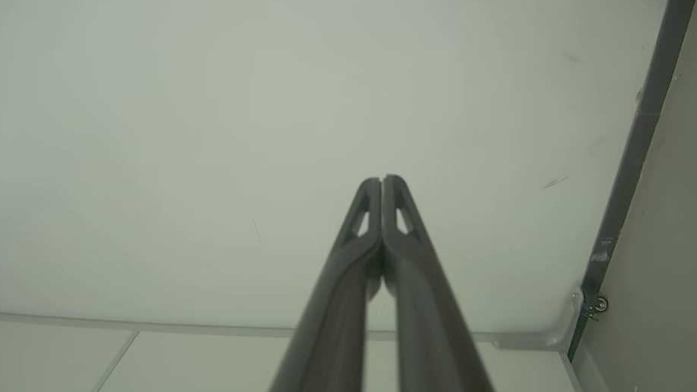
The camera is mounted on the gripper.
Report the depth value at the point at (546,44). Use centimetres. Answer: 64.8 cm
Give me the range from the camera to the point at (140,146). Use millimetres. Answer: 826 mm
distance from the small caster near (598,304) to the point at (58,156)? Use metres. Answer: 1.325 m
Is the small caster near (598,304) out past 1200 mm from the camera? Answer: no
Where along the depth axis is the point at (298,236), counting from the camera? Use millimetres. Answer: 925 mm
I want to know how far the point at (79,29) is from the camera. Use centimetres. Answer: 69.9 cm
